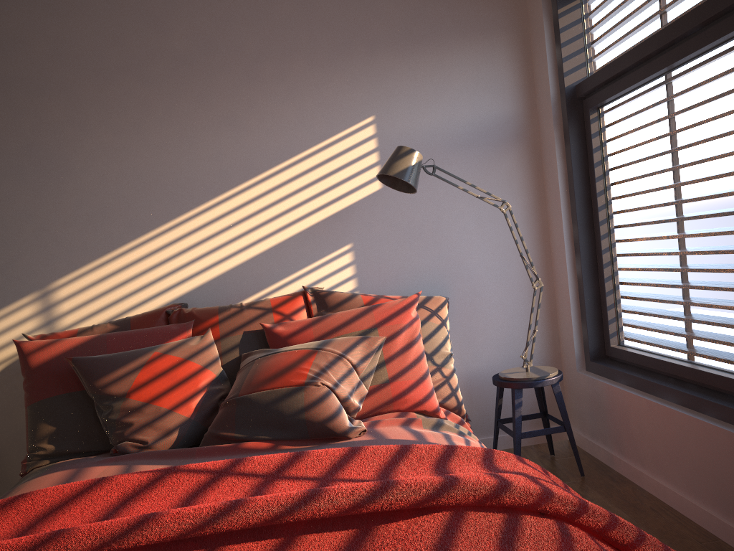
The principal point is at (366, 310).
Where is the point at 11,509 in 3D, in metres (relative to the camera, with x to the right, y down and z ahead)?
(-0.93, 0.52, 1.66)

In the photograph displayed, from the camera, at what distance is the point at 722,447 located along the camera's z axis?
2194 millimetres

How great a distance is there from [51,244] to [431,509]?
8.45 ft

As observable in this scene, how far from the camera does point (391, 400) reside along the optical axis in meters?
2.55

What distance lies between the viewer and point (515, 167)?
134 inches

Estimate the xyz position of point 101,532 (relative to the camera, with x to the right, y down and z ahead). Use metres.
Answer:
(-0.56, 0.47, 1.34)

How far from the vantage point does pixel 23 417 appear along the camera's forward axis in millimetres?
3233

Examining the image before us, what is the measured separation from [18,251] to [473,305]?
92.4 inches

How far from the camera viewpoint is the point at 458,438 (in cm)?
230

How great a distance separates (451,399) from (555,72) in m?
1.73

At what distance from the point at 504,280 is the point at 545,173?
23.8 inches

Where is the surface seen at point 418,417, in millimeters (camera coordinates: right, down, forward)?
(205, 429, 2536)

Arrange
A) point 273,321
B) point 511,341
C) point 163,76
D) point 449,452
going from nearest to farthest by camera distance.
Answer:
1. point 449,452
2. point 273,321
3. point 163,76
4. point 511,341

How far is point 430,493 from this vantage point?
1.41 m

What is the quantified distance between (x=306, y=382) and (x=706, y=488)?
4.96 ft

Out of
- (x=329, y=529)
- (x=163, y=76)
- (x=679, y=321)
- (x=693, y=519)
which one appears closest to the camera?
(x=329, y=529)

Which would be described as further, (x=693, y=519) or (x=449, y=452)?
(x=693, y=519)

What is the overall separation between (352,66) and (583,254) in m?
1.53

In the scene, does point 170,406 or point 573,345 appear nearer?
point 170,406

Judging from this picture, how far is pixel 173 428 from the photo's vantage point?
2399mm

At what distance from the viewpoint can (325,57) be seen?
3.26m

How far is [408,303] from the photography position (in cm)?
285

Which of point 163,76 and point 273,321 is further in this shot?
point 163,76
